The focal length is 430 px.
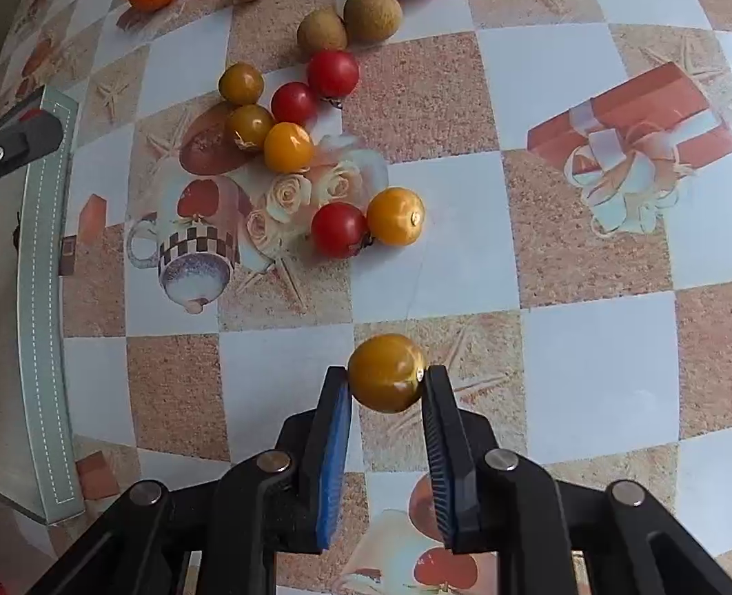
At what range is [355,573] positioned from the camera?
0.160 metres

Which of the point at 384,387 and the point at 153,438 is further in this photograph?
the point at 153,438

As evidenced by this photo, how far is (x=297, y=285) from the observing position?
0.583ft

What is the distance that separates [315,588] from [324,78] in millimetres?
228

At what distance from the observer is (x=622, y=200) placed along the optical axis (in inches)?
5.63

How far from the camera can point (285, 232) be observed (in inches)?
7.10

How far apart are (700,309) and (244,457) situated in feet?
0.681

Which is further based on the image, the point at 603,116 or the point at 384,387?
the point at 603,116

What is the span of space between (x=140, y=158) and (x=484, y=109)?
185mm

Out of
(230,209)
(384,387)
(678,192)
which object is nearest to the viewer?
(384,387)

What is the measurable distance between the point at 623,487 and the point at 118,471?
248mm

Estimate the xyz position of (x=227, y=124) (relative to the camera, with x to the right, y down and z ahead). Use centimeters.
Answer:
(-6.3, -7.7, 17.3)

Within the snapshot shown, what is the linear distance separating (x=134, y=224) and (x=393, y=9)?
0.561 feet

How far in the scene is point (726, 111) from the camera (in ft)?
0.417

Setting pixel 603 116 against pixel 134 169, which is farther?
pixel 134 169

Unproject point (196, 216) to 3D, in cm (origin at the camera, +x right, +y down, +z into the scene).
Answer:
(-8.4, -3.9, 19.4)

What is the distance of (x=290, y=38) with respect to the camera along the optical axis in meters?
0.187

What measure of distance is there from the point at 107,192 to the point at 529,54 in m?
0.240

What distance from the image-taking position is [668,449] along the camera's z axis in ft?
0.432

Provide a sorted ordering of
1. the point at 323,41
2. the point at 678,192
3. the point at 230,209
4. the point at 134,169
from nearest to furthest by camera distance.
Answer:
1. the point at 678,192
2. the point at 323,41
3. the point at 230,209
4. the point at 134,169

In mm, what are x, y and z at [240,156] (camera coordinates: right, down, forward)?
(-60, -67, 189)

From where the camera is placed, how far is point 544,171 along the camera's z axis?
0.152 meters

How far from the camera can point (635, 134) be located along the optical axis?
0.463ft
